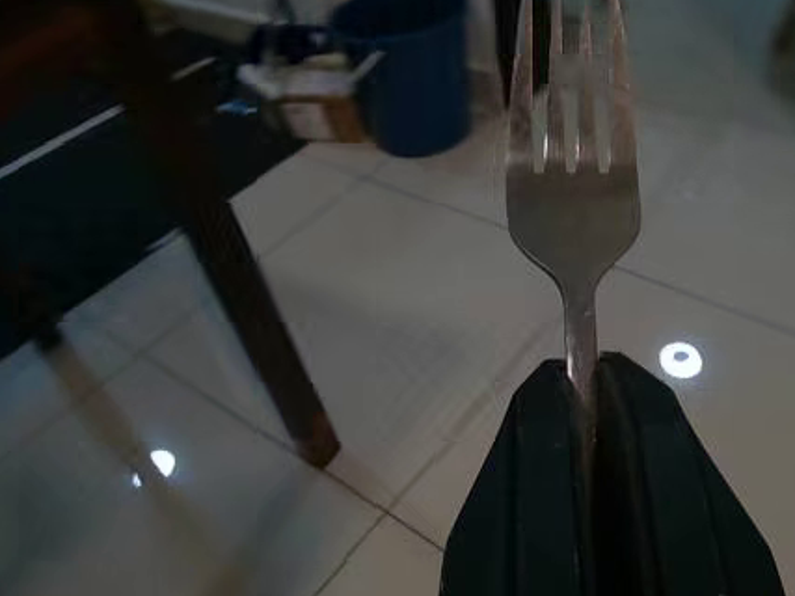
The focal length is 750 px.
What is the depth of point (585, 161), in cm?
13.3
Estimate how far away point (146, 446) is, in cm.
104.9
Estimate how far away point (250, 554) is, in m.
0.91
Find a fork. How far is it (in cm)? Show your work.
Location: (572, 213)
Endpoints: (511, 230), (637, 230)
Size in pixels = 637 − 511 = 126 px
Physical size ≈ 2.1 cm
Distance from the camera = focal length × physical size / size in pixels = 750 × 2.1 / 126 = 12.5 cm
